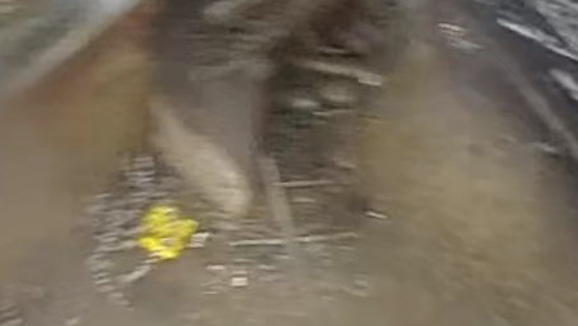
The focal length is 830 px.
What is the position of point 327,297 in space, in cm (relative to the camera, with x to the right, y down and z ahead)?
(6.3, 22.5, 140.3)

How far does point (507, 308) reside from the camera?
4.680 feet

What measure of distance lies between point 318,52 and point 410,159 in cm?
34.2

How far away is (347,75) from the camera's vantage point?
1.480 m

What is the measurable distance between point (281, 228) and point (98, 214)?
0.329m

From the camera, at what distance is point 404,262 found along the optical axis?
4.621ft

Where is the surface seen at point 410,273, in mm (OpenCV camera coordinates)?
(204, 186, 1408)

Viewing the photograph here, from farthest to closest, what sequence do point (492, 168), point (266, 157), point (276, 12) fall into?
1. point (492, 168)
2. point (266, 157)
3. point (276, 12)

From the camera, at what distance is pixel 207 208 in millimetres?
1465

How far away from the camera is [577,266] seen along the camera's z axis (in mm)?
1464

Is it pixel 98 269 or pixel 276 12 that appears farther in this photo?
pixel 98 269

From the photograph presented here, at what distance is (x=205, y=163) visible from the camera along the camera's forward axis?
144.5cm

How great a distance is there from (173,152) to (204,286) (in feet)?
0.786

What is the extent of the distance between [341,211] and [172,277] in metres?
0.315

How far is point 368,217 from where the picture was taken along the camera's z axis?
142.6 cm

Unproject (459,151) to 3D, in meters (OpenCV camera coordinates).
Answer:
(0.317, -0.022, 1.564)

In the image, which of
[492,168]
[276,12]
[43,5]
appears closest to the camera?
[43,5]

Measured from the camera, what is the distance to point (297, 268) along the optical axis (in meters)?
1.427

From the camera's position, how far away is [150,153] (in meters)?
1.510

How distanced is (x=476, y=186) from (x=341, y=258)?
1.008 feet

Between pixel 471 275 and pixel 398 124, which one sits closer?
pixel 471 275

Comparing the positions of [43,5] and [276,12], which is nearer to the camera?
[43,5]

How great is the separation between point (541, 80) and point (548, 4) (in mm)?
128
